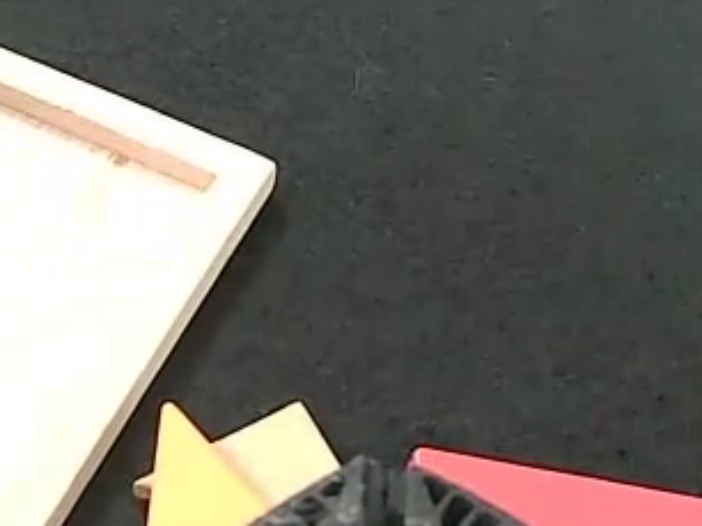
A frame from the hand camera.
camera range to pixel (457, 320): 22.4 cm
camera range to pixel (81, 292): 21.2 cm
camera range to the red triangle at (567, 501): 20.0 cm
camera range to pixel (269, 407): 20.6 cm
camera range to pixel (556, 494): 20.0 cm
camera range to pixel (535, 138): 26.0 cm
